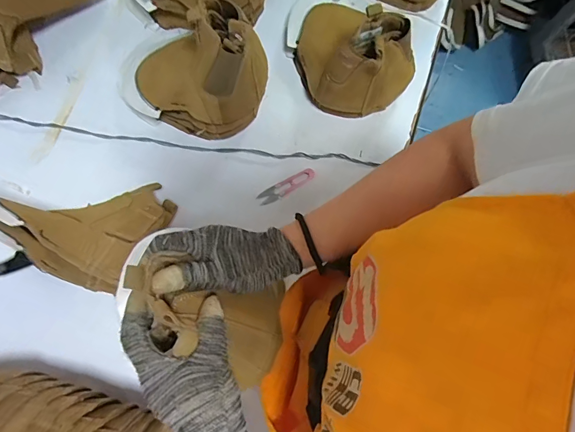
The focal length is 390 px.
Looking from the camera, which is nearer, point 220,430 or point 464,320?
point 464,320

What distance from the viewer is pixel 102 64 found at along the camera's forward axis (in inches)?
27.41

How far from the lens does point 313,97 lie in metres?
0.665

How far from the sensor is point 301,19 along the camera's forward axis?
0.688m

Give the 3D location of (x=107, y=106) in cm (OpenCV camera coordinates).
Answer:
(-31.2, -18.9, 67.8)

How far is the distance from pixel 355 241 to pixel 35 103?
0.626 metres

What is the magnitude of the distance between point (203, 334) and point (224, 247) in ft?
0.263

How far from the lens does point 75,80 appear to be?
69.2cm

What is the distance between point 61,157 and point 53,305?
0.799 feet

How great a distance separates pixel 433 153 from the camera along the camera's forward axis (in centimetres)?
35.0

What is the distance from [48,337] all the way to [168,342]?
0.362m

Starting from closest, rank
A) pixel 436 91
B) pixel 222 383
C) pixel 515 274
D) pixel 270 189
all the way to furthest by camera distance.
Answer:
pixel 515 274, pixel 222 383, pixel 270 189, pixel 436 91

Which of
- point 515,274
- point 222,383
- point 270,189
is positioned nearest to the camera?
point 515,274

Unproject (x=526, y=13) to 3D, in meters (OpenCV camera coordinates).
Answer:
(0.988, -0.836, 1.615)

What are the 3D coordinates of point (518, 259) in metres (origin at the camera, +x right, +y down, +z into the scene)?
(0.113, 0.022, 0.192)

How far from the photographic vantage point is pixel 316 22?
67.3 cm

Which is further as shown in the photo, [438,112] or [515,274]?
[438,112]

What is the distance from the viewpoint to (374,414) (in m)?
0.233

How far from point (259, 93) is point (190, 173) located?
17.3 centimetres

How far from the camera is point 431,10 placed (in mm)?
727

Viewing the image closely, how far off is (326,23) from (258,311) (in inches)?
20.32

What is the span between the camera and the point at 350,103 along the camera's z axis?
2.091ft

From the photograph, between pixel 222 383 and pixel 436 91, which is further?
pixel 436 91
